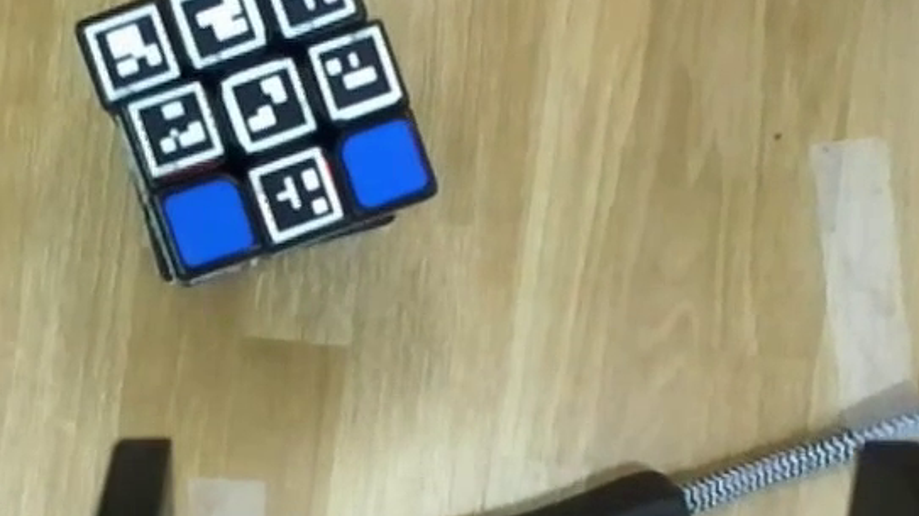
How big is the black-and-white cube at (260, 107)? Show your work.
True size ≈ 1.6 cm
Edges: (227, 119), (305, 92)
Apparent size = √((305 - 227)² + (119 - 92)²) = 83 px
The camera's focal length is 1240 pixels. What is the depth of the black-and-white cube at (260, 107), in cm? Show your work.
Distance from the camera = focal length × true size / apparent size = 1240 × 1.6 / 83 = 23.9 cm
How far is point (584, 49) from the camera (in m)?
0.30
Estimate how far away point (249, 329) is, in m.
0.30
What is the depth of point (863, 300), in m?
0.30
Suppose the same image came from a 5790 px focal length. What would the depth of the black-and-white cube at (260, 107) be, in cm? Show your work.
Distance from the camera = focal length × true size / apparent size = 5790 × 1.6 / 83 = 111.6 cm
